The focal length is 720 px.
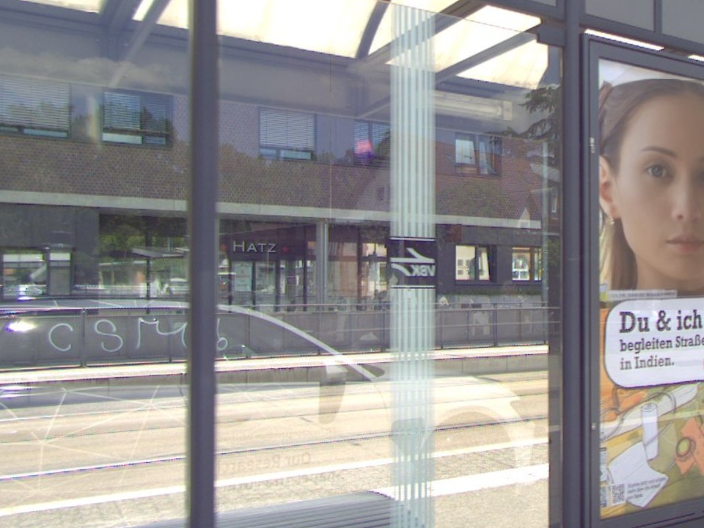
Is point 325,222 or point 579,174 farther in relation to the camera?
point 325,222

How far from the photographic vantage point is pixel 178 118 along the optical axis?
6.89ft

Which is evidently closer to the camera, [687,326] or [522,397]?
[687,326]

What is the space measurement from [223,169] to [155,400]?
14199 millimetres

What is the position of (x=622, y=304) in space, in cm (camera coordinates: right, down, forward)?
(107, 16, 280)

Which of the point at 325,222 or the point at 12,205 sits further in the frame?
the point at 325,222

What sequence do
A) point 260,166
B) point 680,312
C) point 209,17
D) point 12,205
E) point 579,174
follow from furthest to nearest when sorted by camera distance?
1. point 260,166
2. point 12,205
3. point 680,312
4. point 579,174
5. point 209,17

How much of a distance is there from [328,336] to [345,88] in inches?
412

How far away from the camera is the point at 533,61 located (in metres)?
2.62

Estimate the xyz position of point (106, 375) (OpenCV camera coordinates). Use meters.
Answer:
(-3.45, 1.52, 10.44)

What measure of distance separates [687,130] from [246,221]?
76.6 ft

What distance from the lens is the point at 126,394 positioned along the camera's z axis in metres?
10.4

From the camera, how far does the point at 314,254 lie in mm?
25274

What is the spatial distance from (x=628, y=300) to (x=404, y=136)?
3.82 feet

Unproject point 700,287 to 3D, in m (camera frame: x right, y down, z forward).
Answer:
(1.50, 0.09, 3.01)

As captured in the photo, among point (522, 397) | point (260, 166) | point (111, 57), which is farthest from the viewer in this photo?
point (260, 166)

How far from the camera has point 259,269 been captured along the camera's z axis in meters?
26.2

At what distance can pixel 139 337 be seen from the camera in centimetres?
1285

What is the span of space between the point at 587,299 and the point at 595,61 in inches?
35.8

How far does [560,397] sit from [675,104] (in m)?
7.34

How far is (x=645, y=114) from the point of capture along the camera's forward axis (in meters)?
2.88

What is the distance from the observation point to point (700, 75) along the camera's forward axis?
2998 millimetres

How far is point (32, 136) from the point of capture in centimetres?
2099
